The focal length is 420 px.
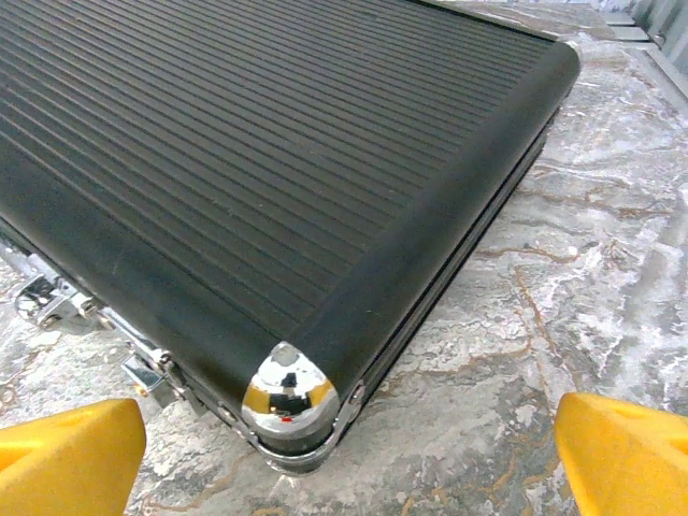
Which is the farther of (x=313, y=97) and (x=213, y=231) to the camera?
(x=313, y=97)

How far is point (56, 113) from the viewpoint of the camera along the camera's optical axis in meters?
0.14

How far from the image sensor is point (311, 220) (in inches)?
4.50

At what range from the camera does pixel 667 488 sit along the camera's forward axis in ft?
0.21

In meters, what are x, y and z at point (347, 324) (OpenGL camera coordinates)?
(0.001, -0.015, -0.097)

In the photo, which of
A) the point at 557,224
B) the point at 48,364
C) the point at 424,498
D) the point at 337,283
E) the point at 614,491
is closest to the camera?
the point at 614,491

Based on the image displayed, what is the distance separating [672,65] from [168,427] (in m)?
0.43

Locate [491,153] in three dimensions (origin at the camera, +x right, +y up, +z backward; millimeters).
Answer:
(48, 34, -136)

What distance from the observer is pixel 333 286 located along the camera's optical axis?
101mm

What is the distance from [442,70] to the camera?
0.16m

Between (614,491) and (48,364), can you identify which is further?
(48,364)

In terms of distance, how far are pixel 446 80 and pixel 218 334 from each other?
12.8cm

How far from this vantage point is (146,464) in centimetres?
13.8

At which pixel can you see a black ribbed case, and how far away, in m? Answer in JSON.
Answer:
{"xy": [269, 161], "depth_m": 0.129}

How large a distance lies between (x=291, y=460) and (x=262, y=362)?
0.099 feet

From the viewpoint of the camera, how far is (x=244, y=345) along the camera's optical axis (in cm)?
9.0

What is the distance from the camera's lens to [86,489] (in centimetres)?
7.6

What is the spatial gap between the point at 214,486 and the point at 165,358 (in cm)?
6.0
